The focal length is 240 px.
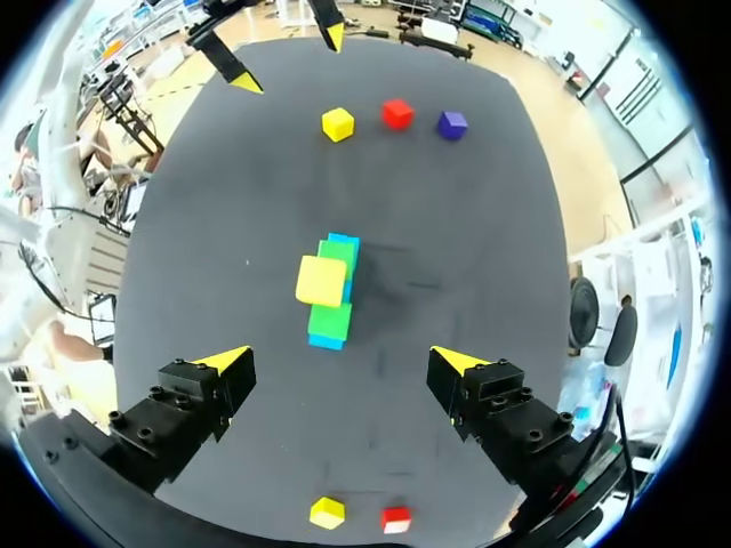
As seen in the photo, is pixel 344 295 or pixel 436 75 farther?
pixel 436 75

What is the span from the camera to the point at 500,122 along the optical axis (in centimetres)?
31.6

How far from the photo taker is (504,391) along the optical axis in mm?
62

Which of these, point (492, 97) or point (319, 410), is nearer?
point (319, 410)

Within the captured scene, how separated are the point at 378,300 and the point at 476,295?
0.117 metres

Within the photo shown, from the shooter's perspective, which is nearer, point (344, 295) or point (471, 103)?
point (344, 295)

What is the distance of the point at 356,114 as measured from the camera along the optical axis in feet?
0.988

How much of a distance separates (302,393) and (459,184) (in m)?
0.314

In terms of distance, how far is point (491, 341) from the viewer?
0.239 meters

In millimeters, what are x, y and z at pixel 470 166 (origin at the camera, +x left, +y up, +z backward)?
(-170, 140, -289)

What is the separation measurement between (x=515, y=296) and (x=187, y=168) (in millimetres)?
483

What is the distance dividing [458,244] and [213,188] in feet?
1.036

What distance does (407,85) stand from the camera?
0.323 metres

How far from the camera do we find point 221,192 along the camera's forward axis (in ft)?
0.880

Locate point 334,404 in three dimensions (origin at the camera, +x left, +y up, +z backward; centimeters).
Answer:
(1.6, -14.5, -22.2)

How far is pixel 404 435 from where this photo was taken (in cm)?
21.5

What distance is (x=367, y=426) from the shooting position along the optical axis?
8.56 inches

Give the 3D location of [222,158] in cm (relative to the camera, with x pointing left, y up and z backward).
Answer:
(17.7, 15.1, -28.0)

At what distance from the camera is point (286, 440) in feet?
0.690

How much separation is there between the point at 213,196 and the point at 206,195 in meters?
0.012

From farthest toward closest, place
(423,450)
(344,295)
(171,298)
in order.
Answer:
(171,298)
(423,450)
(344,295)

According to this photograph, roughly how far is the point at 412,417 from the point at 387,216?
0.749 ft

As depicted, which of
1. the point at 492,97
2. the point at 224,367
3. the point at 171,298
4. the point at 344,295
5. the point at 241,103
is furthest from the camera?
the point at 492,97
